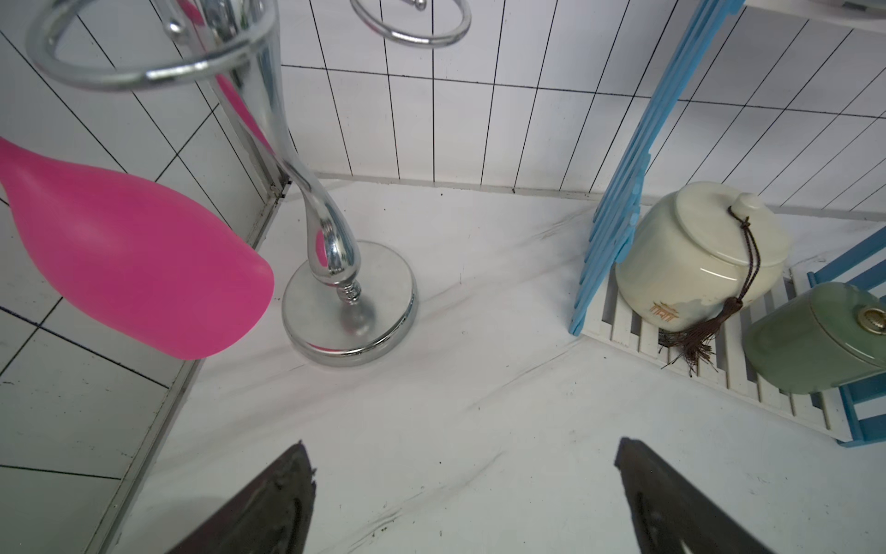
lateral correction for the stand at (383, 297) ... left
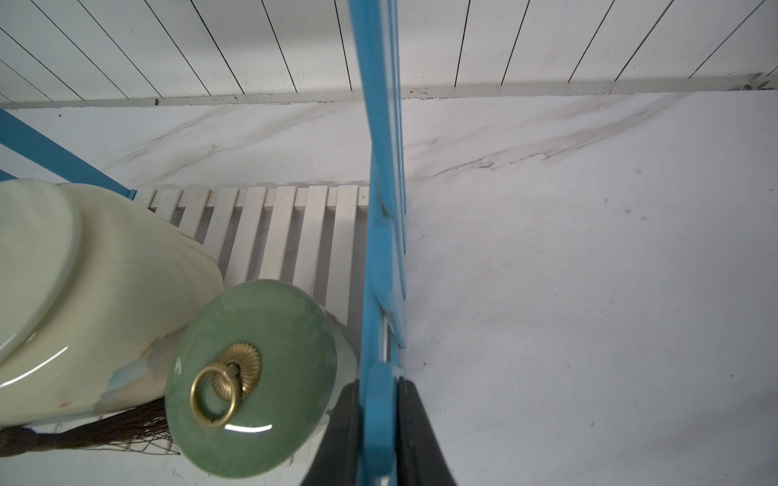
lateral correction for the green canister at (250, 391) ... left
